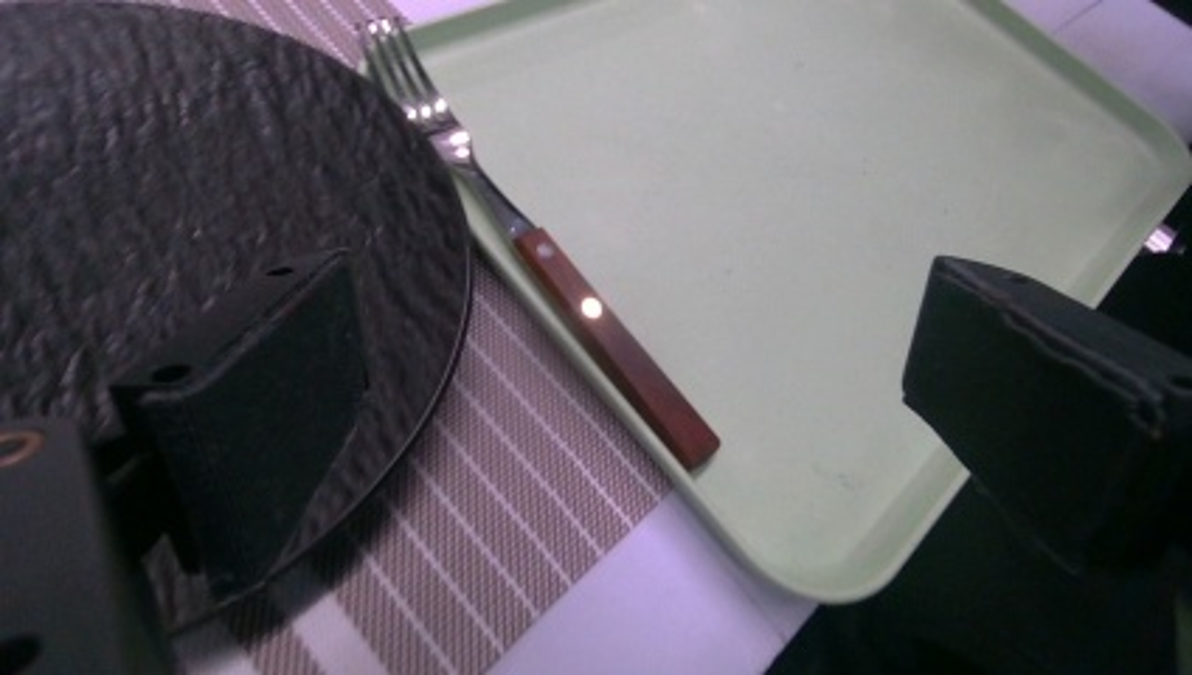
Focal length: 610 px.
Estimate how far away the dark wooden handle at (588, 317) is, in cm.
20.6
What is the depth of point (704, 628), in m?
0.177
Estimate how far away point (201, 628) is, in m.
0.150
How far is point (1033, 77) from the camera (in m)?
0.370
